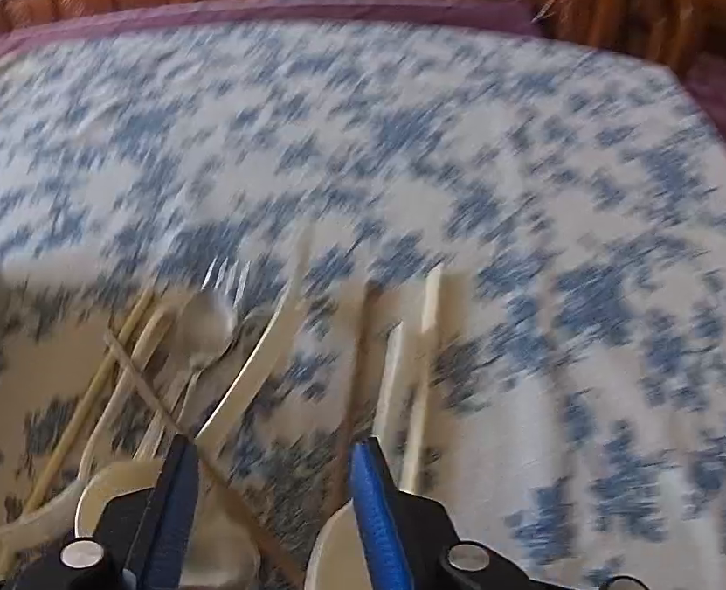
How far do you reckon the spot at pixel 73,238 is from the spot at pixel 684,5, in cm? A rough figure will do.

81 cm.

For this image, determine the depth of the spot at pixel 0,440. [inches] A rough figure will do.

9 in.

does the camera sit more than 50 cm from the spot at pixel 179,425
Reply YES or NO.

NO.

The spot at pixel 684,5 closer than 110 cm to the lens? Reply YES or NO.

YES.

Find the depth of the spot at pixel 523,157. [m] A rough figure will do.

0.40 m.

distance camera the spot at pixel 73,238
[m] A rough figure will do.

0.33 m.

